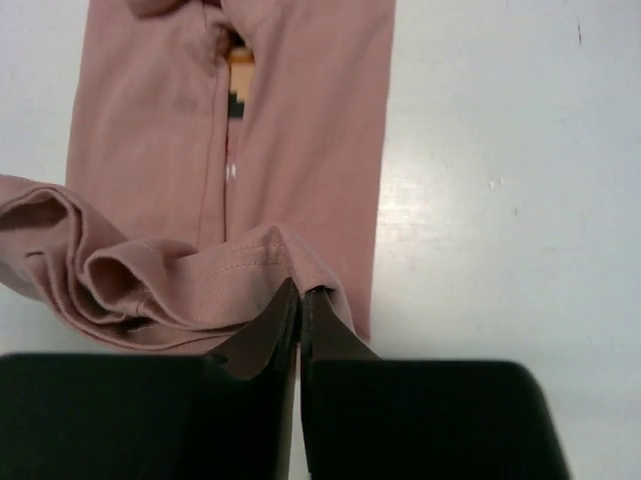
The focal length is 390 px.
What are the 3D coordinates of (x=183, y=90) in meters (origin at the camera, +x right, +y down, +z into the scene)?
(-0.103, -0.116, 0.292)

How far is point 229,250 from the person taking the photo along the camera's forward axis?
6.09 inches

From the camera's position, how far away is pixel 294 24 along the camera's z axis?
0.935ft

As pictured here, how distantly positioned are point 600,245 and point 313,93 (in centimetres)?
21.5

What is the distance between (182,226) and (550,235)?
0.818 ft

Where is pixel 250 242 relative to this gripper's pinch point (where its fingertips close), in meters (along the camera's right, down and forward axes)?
(-0.021, -0.018, 0.002)

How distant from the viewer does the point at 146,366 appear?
33 mm

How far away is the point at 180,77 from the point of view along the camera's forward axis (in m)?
0.29

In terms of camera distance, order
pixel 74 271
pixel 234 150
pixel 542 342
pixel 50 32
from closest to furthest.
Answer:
1. pixel 74 271
2. pixel 542 342
3. pixel 234 150
4. pixel 50 32

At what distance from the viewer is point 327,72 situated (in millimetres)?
280

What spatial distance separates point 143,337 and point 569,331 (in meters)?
0.24

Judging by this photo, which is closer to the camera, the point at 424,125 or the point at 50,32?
the point at 424,125

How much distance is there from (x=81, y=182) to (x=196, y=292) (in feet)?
0.69

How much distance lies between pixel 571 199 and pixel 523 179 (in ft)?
0.11

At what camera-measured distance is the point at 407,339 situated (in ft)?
0.84

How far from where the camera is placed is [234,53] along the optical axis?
288 millimetres

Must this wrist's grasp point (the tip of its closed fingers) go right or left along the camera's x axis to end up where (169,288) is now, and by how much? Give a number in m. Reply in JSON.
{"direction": "left", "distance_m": 0.050}

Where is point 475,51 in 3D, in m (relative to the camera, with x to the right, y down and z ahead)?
(0.107, -0.135, 0.269)

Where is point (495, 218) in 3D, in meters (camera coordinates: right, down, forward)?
(0.115, -0.018, 0.257)

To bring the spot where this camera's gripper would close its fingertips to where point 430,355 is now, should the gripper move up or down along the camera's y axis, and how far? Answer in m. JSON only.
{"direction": "down", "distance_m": 0.055}

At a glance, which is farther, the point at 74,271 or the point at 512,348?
the point at 512,348

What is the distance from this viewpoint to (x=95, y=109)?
0.30 metres

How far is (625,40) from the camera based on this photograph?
25.7 cm

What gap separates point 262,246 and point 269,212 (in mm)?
128

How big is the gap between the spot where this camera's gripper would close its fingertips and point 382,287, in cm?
12.2

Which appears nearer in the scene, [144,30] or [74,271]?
[74,271]

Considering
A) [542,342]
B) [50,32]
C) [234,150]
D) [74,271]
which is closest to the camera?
[74,271]
